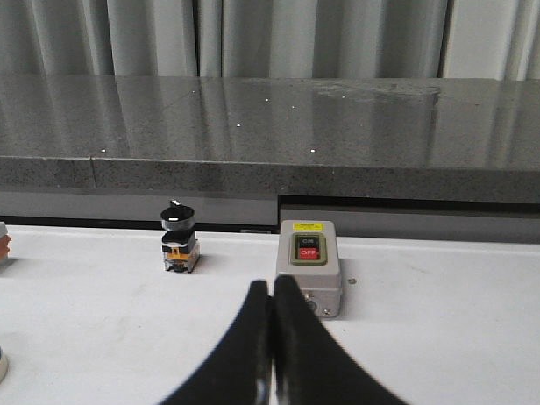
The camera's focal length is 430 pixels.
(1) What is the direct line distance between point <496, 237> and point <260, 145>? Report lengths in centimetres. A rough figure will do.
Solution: 30 cm.
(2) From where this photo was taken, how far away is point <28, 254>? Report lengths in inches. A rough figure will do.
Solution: 20 in.
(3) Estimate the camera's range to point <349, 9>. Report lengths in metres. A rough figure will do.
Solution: 1.03 m.
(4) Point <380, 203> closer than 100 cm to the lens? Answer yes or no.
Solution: Yes.
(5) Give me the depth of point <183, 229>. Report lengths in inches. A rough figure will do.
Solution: 17 in.
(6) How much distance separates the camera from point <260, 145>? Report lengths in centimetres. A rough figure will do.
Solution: 56 cm.
